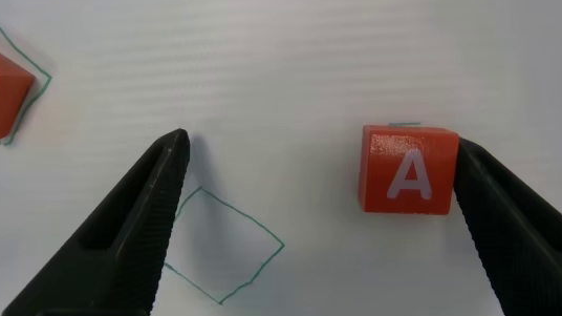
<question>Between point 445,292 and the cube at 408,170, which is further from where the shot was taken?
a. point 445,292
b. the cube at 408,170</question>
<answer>a</answer>
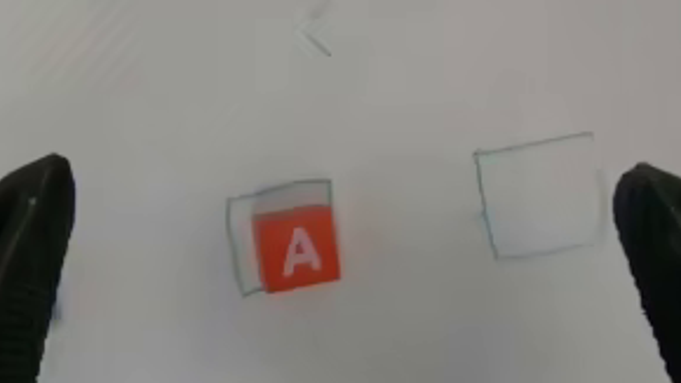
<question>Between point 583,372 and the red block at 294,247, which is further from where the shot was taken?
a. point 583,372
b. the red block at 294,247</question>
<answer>a</answer>
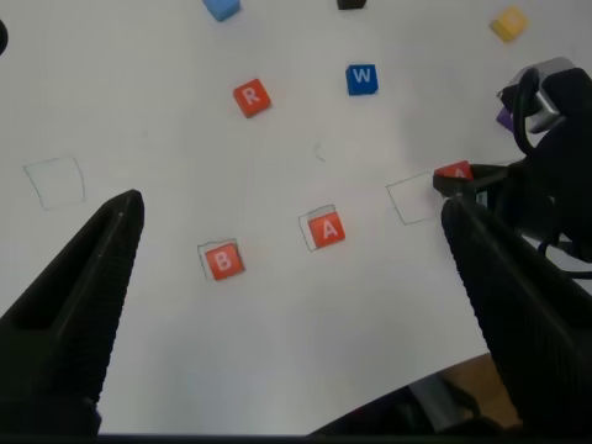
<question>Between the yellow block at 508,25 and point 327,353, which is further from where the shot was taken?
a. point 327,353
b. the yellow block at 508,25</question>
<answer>b</answer>
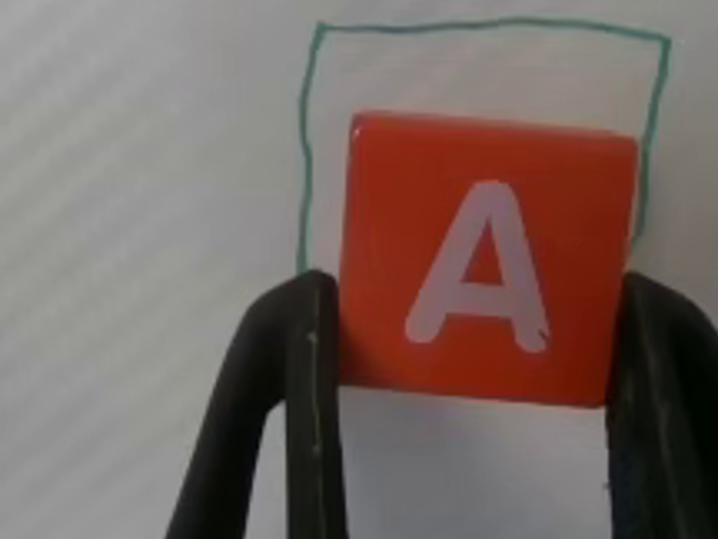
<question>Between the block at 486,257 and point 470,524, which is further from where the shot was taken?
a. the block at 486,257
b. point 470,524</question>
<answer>b</answer>
